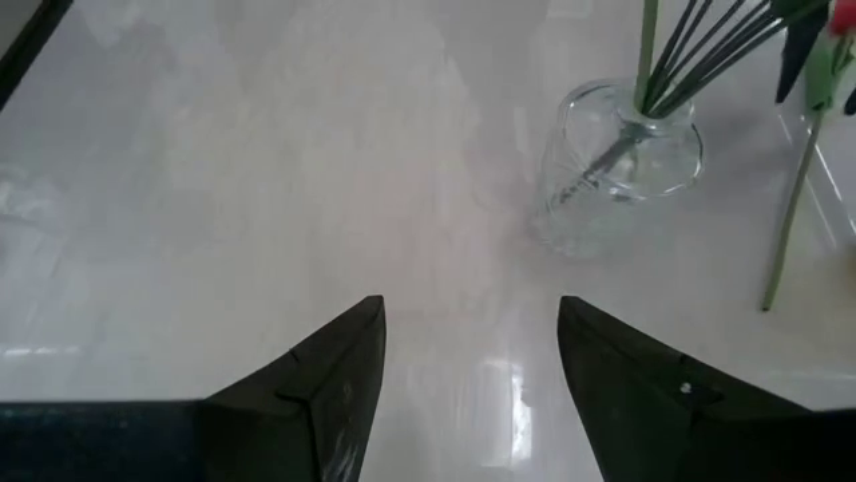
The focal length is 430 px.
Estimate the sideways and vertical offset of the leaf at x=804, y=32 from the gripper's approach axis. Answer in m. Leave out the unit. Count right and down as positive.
(+0.221, -0.084)
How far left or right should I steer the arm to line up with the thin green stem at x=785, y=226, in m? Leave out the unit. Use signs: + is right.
+0.222
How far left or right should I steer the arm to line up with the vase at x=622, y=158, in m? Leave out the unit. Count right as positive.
+0.062
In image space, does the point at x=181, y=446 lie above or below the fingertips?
Below
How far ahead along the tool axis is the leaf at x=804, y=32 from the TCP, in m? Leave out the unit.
0.202
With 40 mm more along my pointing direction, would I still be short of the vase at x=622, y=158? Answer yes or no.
Yes
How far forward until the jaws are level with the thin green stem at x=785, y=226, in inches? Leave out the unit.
6.8
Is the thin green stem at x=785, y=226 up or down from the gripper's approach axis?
down
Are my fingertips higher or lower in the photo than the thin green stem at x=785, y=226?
Lower
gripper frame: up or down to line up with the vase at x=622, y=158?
up
